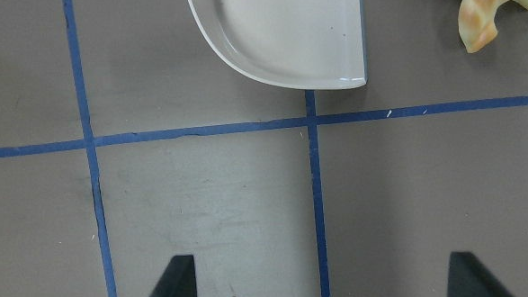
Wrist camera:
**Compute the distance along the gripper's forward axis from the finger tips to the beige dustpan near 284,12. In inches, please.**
That'd be 11.8 inches.

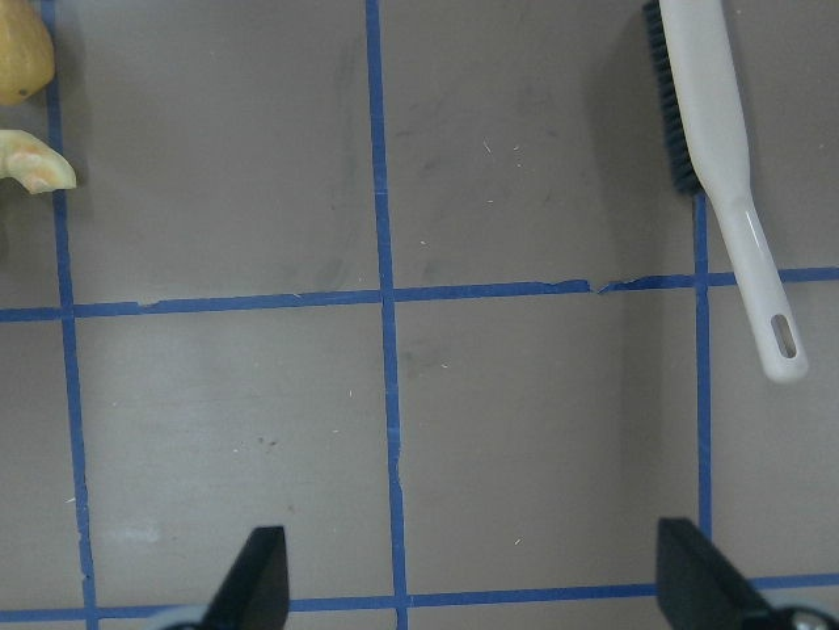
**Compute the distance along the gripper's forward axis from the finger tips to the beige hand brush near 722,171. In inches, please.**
That'd be 10.0 inches.

